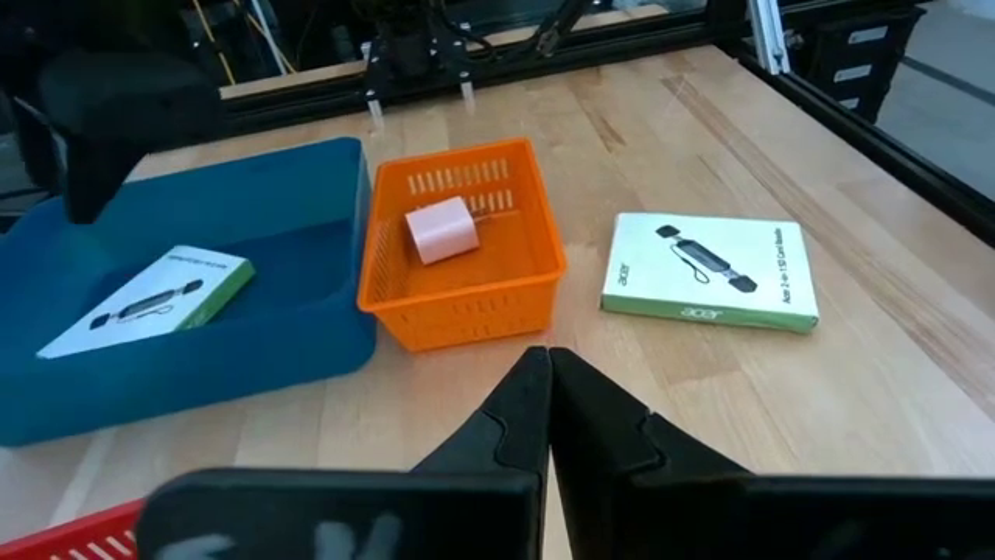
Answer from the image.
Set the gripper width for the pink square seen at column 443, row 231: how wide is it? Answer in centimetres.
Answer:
About 4.5 centimetres
